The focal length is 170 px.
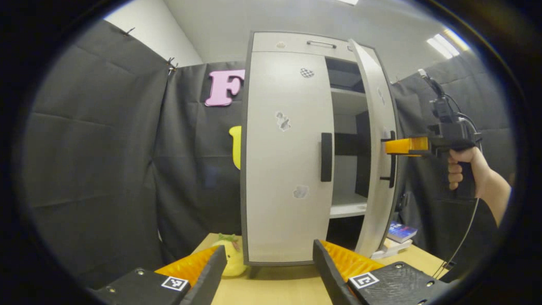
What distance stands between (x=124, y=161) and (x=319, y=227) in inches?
38.82

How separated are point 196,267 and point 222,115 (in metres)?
1.061

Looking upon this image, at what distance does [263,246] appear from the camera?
18.68 inches

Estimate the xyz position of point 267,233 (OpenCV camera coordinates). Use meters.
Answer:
(-0.010, 0.298, 0.475)

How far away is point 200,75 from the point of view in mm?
1063

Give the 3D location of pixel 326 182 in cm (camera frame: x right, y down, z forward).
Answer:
(17.2, 10.2, 48.0)

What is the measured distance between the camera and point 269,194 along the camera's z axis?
1.558ft

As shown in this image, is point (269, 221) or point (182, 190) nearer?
point (269, 221)

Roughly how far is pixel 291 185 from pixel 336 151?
0.364m

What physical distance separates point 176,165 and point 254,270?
838 mm

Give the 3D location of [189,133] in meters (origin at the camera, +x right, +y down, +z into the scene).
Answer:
(-0.540, -0.154, 1.005)

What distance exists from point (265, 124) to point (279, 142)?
0.072 m

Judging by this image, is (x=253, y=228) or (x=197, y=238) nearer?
(x=253, y=228)

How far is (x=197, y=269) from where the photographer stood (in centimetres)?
8.8

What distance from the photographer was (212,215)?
98.6cm

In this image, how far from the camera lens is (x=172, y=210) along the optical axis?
90.3cm

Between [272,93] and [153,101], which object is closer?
[272,93]

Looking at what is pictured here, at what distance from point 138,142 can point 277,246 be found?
0.958 metres

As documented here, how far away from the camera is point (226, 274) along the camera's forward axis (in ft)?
1.550

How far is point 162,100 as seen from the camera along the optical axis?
3.201ft

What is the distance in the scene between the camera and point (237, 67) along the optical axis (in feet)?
3.676
